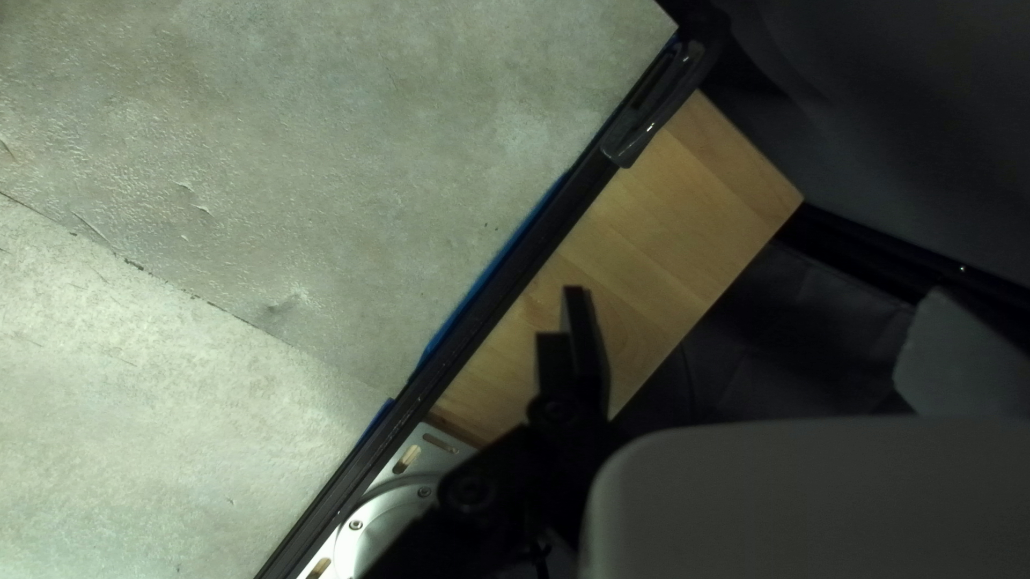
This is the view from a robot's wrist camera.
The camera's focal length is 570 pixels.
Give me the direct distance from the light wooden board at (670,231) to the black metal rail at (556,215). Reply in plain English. Straight-line distance, the light wooden board at (670,231) to the black metal rail at (556,215): 3.6 inches.
